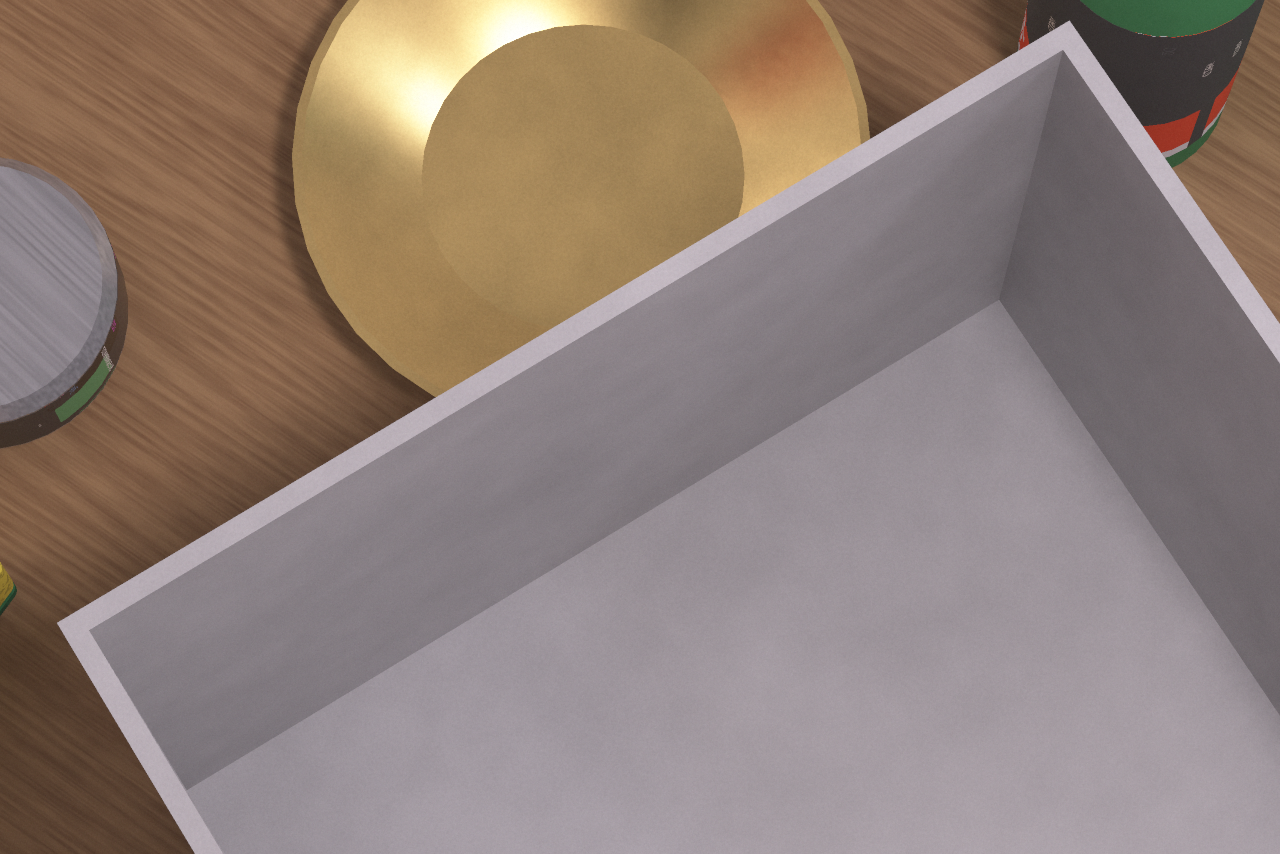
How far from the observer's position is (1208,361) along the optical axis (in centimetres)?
110.9

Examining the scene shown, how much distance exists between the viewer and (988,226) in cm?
119.3

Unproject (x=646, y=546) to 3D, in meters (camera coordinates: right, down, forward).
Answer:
(0.002, 0.036, 1.263)

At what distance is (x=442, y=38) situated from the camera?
1300 mm

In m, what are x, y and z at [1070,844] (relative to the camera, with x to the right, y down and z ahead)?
(0.127, 0.124, 1.238)

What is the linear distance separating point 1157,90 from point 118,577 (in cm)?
34.3

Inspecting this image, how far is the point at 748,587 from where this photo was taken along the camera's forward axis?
125.9 cm

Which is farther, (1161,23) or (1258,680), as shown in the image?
(1258,680)

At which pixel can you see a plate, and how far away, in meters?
[546,155], 1.295 meters

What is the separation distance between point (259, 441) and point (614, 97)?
6.06 inches

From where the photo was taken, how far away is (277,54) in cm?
130.9

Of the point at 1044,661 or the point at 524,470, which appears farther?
the point at 1044,661

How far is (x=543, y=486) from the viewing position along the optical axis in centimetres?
116.6

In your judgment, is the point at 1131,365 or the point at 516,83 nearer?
the point at 1131,365

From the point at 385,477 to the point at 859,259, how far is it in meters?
0.158

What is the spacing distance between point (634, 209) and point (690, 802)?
0.186 meters

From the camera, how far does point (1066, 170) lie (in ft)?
3.717

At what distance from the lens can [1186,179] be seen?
1.296 meters
